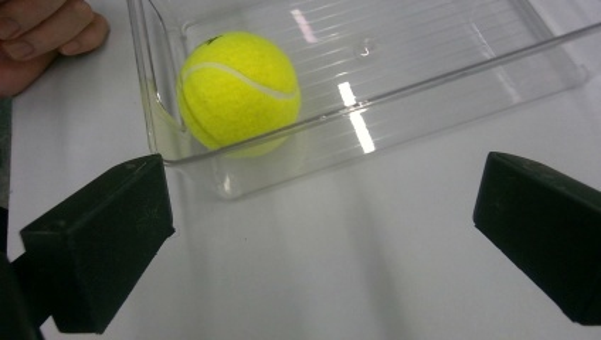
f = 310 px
the ball at (238,91) z distance from camera ... 145 mm
depth of the spot at pixel (255,121) ... 149 mm
depth reading for the spot at pixel (145,54) ... 150 mm
distant one of the spot at pixel (583,123), the spot at pixel (153,241) ... The spot at pixel (583,123)
distance from camera to the spot at pixel (107,80) ... 235 mm
the spot at pixel (588,170) camera distance ... 183 mm
viewer distance to the spot at pixel (367,162) ... 196 mm
